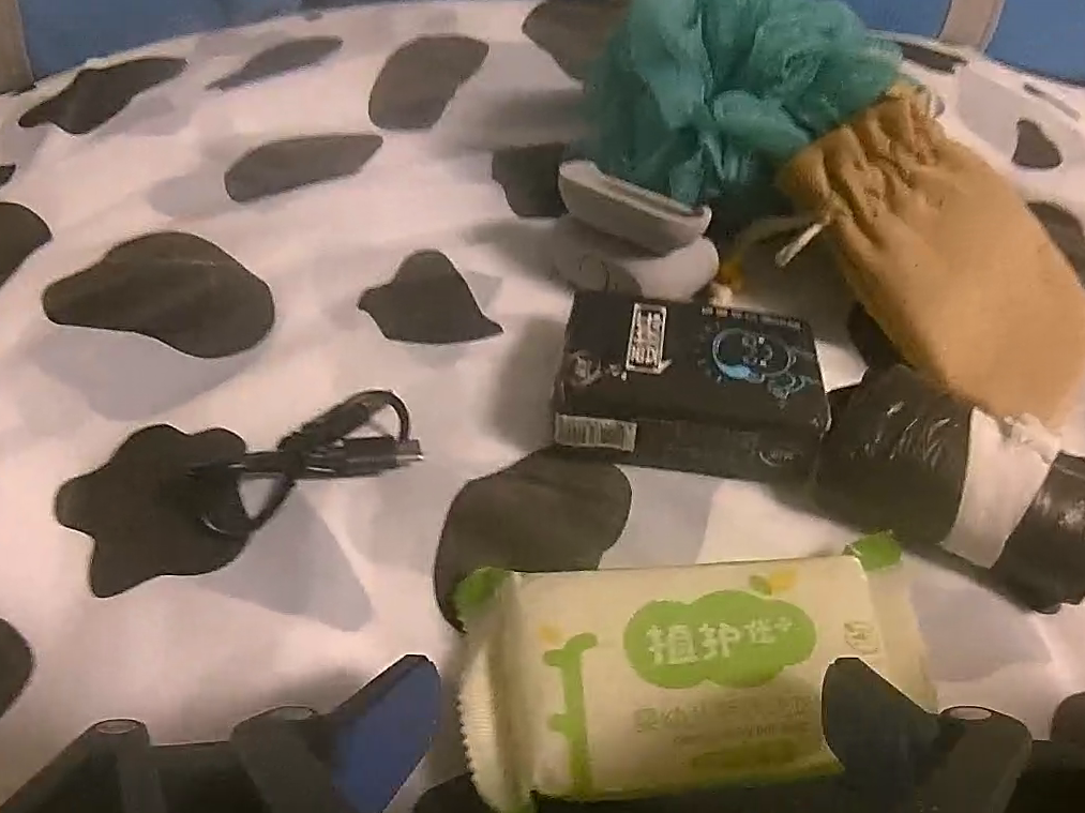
**Between the pale green soap pack and the cow-print bedspread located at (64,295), what's closest to the camera? Use a full sentence.**
Checking the pale green soap pack against the cow-print bedspread, the one with less depth is the pale green soap pack.

**What length does the black box have? (in cm) Use a full sentence.**
Taking its longest dimension, the black box measures about 7.1 cm.

